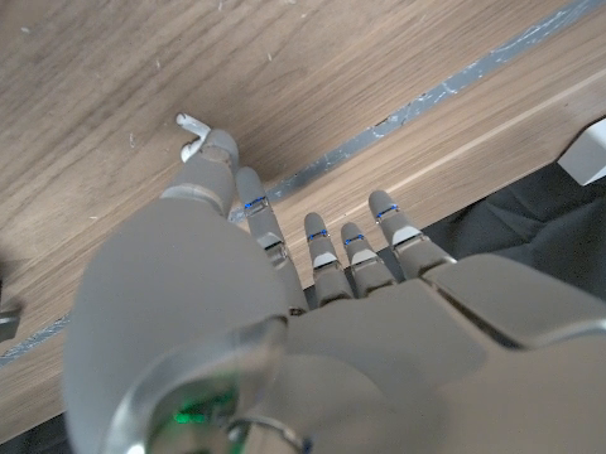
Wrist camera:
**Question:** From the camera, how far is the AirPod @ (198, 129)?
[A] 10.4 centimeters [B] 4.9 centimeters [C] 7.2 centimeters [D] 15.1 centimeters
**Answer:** D

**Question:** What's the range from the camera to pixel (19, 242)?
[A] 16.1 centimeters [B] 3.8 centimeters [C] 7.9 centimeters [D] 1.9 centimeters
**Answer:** A

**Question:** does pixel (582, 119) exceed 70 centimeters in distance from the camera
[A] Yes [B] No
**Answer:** B

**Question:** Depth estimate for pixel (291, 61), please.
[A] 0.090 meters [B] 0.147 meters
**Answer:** B

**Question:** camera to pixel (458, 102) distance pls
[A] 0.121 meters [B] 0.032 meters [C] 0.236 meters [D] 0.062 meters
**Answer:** C

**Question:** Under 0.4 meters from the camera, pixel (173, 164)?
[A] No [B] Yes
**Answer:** B

